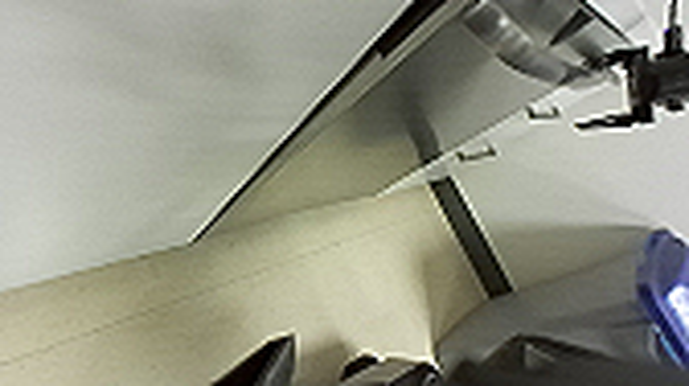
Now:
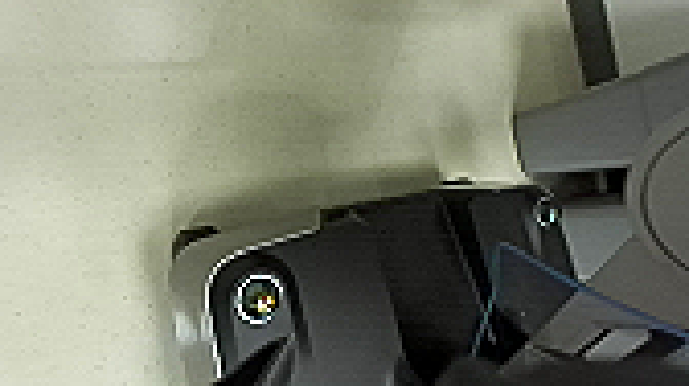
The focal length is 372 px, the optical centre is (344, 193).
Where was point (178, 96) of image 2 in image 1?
[71, 362]
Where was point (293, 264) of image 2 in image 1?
out of view
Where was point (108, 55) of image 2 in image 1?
out of view
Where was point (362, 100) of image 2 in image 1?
[263, 303]
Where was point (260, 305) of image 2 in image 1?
out of view
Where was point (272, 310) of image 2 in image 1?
out of view
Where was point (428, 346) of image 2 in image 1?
out of view
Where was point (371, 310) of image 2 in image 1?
out of view
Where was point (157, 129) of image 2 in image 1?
out of view
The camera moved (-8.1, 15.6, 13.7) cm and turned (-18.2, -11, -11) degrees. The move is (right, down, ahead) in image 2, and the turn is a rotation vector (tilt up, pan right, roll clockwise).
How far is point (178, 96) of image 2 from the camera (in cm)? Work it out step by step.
In image 1: (71, 362)
Lens distortion: small
Without the rotation = (71, 362) rotated by (18.2, 11, 11) degrees = (169, 185)
Parallax in y = 185 − 96 = 89 px
Pixels from centre = 185 − 193 = -8 px
Depth = (focal length × move down − pixels from centre × move ahead) / parallax = (372 × 15.6 − (-8) × 13.7) / 89 = (5803.2 − (-109.6)) / 89 = 5912.8 / 89 = 66.4 cm
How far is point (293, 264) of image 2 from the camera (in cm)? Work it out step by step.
In image 1: out of view, so can't triangulate
Depth by eye ≈ 44.3 cm
